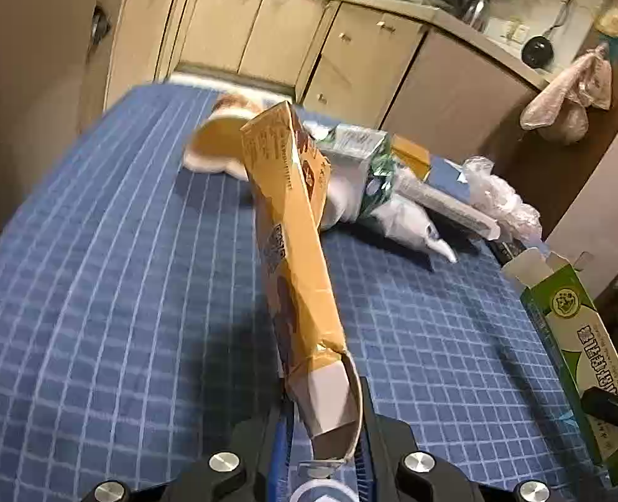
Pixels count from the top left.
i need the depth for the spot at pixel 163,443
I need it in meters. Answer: 0.134 meters.
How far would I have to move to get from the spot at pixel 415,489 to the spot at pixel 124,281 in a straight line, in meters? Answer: 0.179 meters.
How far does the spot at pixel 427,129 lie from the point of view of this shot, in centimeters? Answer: 111.6 centimeters.
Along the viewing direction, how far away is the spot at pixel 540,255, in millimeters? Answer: 233 millimeters.
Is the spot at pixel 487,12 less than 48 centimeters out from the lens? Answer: Nope.
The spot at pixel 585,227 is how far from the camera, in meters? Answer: 1.075 meters.
